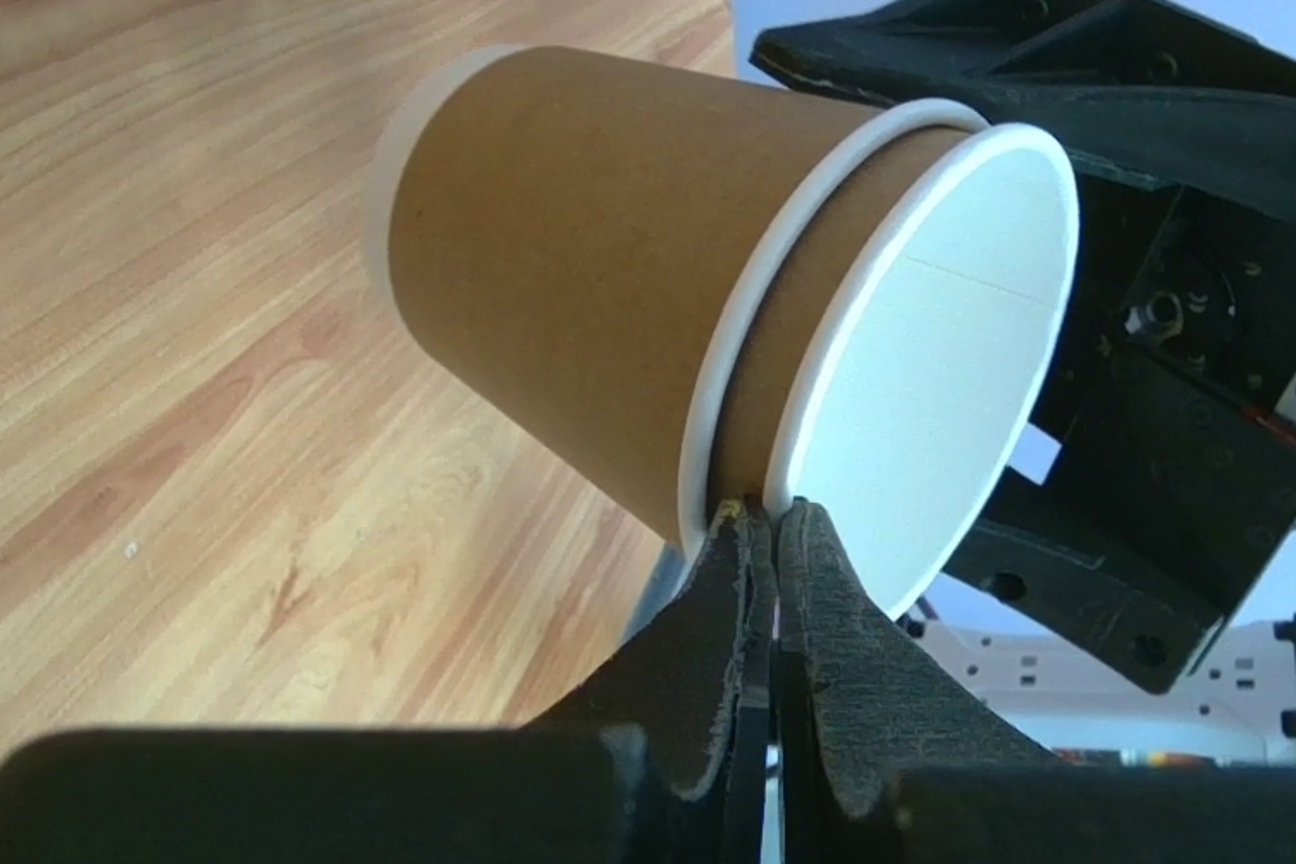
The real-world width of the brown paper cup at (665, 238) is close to 6.7 centimetres.
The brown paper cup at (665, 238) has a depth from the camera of 15.5 centimetres.
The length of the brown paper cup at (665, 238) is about 12.6 centimetres.
